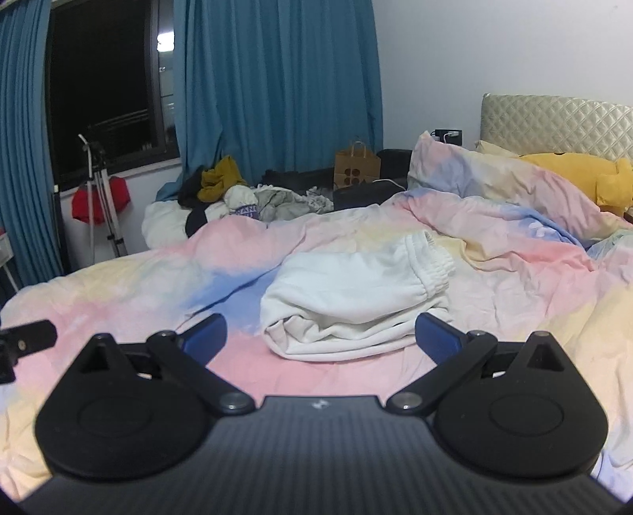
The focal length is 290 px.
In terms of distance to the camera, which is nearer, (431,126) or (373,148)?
(431,126)

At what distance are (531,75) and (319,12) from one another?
1.43 m

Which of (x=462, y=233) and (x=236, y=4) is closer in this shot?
(x=462, y=233)

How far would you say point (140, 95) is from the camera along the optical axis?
4.880 ft

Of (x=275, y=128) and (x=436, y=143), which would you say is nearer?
(x=436, y=143)

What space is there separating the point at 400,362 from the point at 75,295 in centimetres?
80.6

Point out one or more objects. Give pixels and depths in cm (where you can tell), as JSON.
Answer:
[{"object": "brown paper bag", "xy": [356, 164], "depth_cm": 177.3}, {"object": "tripod", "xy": [108, 198], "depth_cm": 127.9}, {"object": "pastel duvet", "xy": [139, 285], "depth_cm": 61.9}, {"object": "yellow plush", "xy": [574, 174]}]

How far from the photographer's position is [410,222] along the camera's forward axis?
35.48 inches

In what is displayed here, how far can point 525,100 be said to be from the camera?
32.92 inches

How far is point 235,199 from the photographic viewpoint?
131.2 centimetres

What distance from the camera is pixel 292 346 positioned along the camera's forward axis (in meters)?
0.42

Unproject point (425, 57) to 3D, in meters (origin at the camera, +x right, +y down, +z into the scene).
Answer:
(0.649, -1.235, 1.513)

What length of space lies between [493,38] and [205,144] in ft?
5.66

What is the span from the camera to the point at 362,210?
0.99m

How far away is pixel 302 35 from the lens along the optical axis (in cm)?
155.8

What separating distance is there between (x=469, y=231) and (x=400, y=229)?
0.694 feet

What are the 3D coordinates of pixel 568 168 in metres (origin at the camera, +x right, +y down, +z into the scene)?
(0.731, -0.245, 0.630)

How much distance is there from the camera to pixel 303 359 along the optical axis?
16.34 inches
